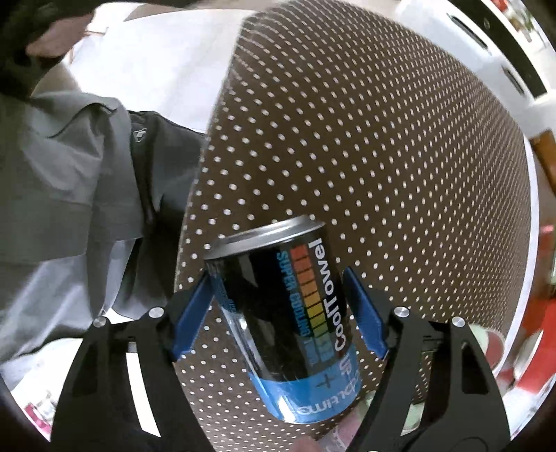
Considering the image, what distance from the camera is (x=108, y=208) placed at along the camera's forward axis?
0.24 metres

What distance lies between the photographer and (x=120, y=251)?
0.27m

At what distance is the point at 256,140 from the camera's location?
5.87 inches

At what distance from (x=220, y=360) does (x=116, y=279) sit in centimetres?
26.5

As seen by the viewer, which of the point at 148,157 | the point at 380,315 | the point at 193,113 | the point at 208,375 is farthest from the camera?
the point at 193,113

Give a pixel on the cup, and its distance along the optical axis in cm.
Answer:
(295, 313), 8.6 cm

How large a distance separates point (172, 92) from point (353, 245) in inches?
41.62

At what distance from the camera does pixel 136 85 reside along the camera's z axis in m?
0.78

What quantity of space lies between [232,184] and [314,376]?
131 millimetres

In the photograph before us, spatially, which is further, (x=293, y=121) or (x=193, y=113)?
(x=193, y=113)

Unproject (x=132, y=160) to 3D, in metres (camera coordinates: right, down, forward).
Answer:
(-0.240, -0.095, 0.284)

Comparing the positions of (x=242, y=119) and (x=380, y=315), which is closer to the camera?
(x=380, y=315)

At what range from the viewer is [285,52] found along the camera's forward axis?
6.08 inches

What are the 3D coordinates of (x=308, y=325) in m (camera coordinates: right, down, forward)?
(0.014, 0.048, 0.086)

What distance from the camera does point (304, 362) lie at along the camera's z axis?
8.5 centimetres

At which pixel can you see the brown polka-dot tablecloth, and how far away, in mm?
(382, 139), 156 mm

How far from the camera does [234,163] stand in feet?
0.48

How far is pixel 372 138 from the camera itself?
15.5 cm

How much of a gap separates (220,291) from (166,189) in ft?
0.91
